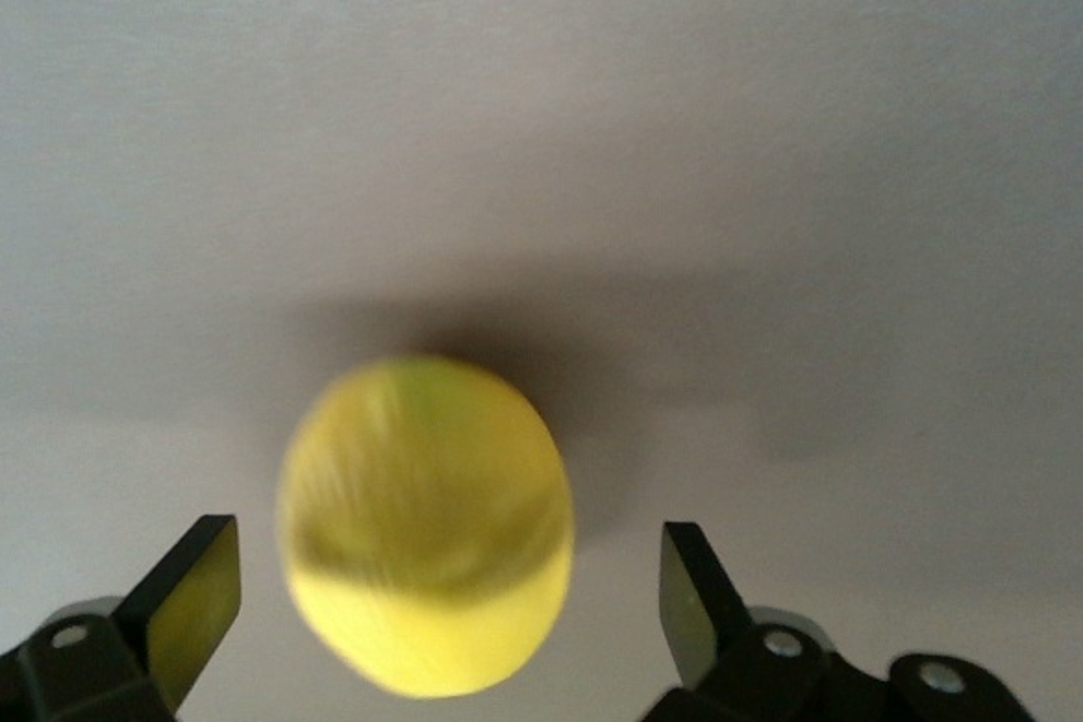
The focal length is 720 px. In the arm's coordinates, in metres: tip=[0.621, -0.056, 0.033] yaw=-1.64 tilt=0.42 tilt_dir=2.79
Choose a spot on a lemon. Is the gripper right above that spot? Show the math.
Lemon: pixel (426, 548)
Going straight down, the gripper lands at: (451, 557)
Offset right in the image ≈ 0.000 m
Offset up in the image ≈ 0.028 m
Image right, in the arm's axes = (cos(yaw), sin(yaw)) = (cos(-1.64), sin(-1.64)) = (-0.069, -0.998)
Image up, in the arm's axes = (-sin(yaw), cos(yaw)) = (0.998, -0.069)
Move = offset right × image right + offset up × image up = 0.000 × (-0.069, -0.998) + 0.028 × (0.998, -0.069) = (0.028, -0.002) m
Goal = tip + move = (0.621, -0.056) + (0.028, -0.002) = (0.649, -0.058) m
Distance to move = √(0.028² + (-0.002)²) = 0.028 m
Lined up (within 0.02 m)? 0.028 ≥ 0.02, so no
